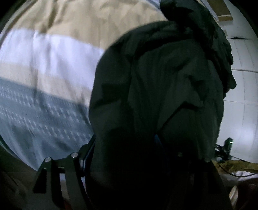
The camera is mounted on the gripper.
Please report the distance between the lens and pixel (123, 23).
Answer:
0.151 m
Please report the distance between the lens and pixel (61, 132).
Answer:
0.143 m
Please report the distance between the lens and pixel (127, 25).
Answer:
0.157 m
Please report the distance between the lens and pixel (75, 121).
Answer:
0.153 m
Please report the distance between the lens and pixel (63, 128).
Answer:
0.144 m
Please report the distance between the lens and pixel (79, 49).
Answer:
0.129 m
